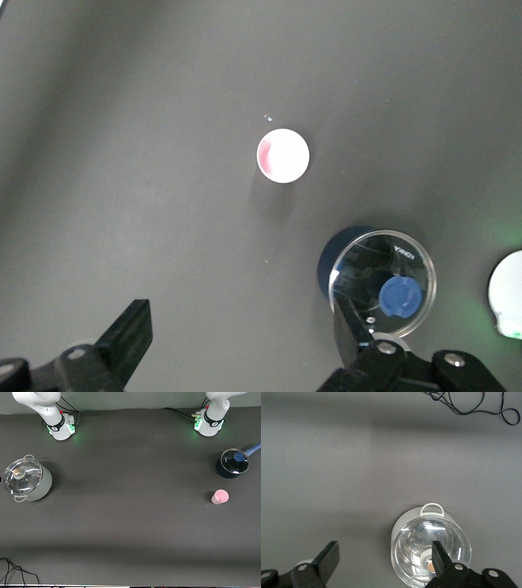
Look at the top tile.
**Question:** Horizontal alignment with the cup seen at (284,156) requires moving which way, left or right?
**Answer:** It's right for the cup seen at (284,156).

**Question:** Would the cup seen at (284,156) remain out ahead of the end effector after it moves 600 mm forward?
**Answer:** no

